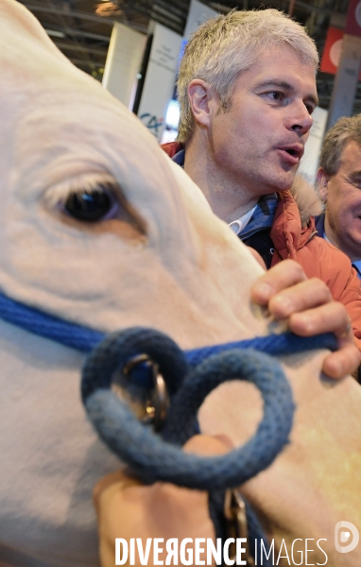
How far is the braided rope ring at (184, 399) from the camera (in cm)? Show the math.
Edge pixels: (84, 406), (294, 406)
Physical size: about 16.3 cm
Size in pixels = 294 - 84 = 210 px
Focal length: about 520 px
Distance = focal length * physical size / size in pixels = 520 * 16.3 / 210 = 40.4 cm
